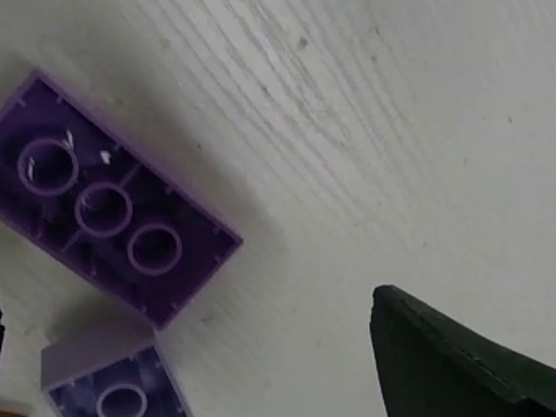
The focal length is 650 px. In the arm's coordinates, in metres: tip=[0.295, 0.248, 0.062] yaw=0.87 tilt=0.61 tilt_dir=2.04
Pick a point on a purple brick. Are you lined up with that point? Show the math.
Purple brick: pixel (46, 167)
Where the gripper would land, going straight down: (174, 283)
Error right in the picture ≈ -0.029 m
Error up in the picture ≈ 0.031 m
Picture right, in the arm's axes = (cos(yaw), sin(yaw)) = (cos(0.87), sin(0.87)) = (0.645, 0.764)
Picture up, in the arm's axes = (-sin(yaw), cos(yaw)) = (-0.764, 0.645)
Move = error right · picture right + error up · picture up = -0.029 · (0.645, 0.764) + 0.031 · (-0.764, 0.645) = (-0.042, -0.002) m
New position = tip + move = (0.295, 0.248) + (-0.042, -0.002) = (0.253, 0.246) m
Length of the move = √((-0.042)² + (-0.002)²) = 0.042 m
Lined up (within 0.02 m)? 0.042 ≥ 0.02, so no
